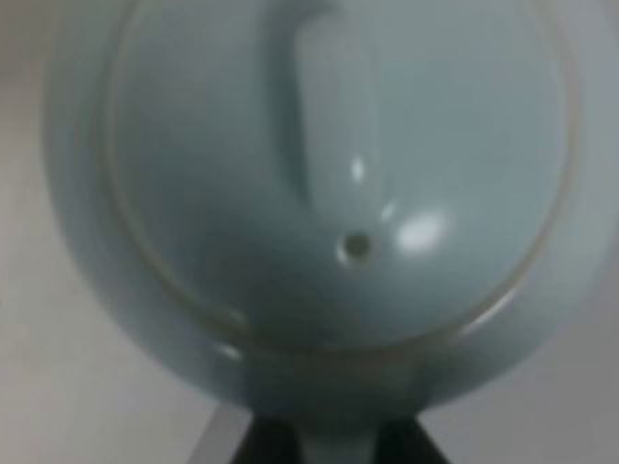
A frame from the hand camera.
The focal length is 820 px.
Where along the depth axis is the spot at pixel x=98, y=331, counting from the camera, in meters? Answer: 0.369 meters
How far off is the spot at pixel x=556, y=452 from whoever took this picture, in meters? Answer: 0.451 meters
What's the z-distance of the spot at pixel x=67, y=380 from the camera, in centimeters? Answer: 37.9 centimeters
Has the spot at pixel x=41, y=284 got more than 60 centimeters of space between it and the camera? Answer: nope
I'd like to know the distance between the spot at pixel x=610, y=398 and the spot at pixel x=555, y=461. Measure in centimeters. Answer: 4.7 centimeters
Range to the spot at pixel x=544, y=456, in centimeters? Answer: 45.3 centimeters
